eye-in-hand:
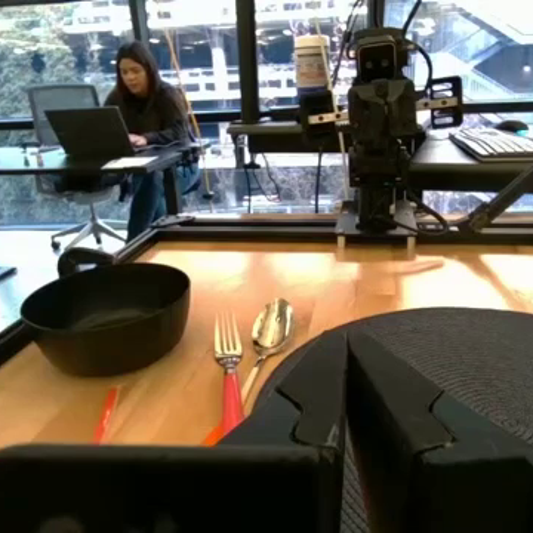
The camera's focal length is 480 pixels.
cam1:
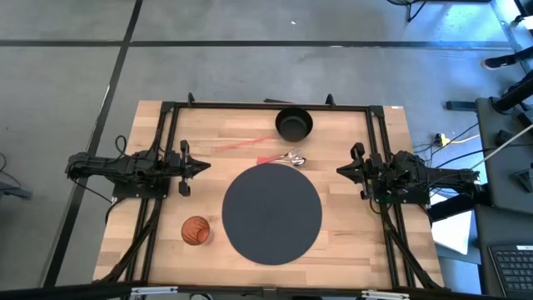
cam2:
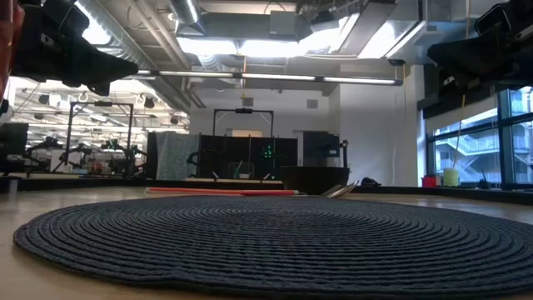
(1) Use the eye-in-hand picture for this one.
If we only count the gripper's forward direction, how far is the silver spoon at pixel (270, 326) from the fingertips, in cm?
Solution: 35.1 cm
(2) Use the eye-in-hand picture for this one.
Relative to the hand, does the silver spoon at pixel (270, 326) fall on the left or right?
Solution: left
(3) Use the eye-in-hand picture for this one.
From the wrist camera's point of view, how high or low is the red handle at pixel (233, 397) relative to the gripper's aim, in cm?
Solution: down 18.1 cm
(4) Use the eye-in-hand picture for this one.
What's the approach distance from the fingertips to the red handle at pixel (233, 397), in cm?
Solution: 24.5 cm
